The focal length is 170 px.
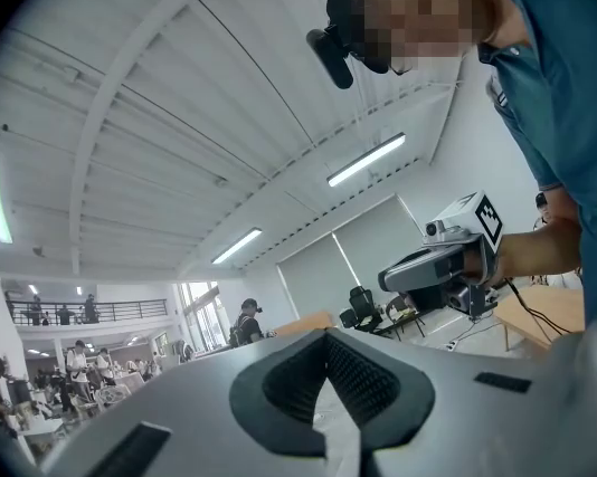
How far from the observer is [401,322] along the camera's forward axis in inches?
94.33

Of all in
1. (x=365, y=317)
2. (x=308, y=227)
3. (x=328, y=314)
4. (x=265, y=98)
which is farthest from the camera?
(x=308, y=227)

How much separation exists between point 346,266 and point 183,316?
5.55 m

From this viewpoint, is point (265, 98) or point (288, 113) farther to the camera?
point (288, 113)

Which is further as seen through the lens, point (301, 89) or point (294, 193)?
point (294, 193)

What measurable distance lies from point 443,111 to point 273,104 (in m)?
2.31

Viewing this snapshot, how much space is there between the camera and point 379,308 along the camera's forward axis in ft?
9.42

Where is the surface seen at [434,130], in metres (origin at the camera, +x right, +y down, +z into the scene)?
(2.150, -1.809, 1.951)

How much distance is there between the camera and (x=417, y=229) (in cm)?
293.3

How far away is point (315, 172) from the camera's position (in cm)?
233.6

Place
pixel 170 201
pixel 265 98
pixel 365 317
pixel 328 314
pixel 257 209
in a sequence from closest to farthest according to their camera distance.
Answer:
1. pixel 265 98
2. pixel 170 201
3. pixel 257 209
4. pixel 365 317
5. pixel 328 314

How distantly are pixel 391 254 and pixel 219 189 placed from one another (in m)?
3.25

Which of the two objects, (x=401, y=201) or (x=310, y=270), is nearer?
(x=401, y=201)

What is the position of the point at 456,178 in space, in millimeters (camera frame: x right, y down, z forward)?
(2904, -1165, 2256)

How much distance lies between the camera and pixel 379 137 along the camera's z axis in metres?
2.03

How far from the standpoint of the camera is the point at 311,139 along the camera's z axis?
5.751 feet

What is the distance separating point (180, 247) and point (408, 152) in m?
4.35

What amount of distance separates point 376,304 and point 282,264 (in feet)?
7.94

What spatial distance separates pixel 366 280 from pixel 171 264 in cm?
392.3

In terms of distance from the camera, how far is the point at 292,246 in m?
4.06

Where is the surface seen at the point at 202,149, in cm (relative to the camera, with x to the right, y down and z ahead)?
(-89.7, -82.0, 138.2)

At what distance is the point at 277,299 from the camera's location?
415.4cm

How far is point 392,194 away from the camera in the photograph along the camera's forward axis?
314.4cm
